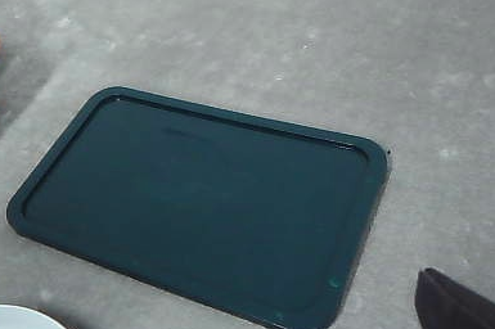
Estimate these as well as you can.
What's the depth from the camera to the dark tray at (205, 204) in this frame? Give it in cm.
43.2 centimeters
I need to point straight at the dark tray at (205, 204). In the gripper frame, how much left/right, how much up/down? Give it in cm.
right: 0.2 centimeters and down: 12.3 centimeters
